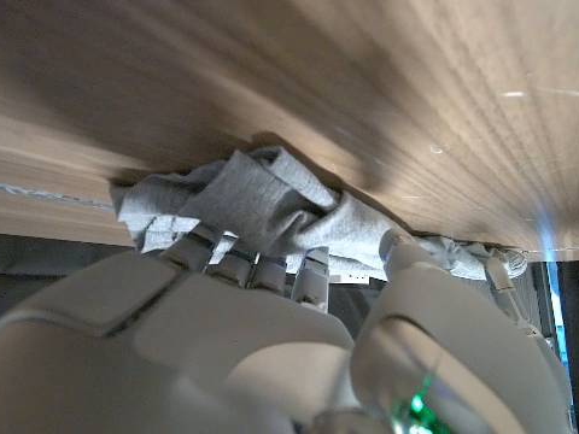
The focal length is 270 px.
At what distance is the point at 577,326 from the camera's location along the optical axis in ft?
3.714

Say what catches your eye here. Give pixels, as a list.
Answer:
- fabric [261, 199]

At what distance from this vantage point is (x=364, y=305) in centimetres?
86.7

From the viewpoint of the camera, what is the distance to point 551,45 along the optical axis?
60 millimetres

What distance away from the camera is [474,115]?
84 millimetres

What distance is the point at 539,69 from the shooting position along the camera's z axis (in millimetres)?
66

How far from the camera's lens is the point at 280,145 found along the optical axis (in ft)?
0.333
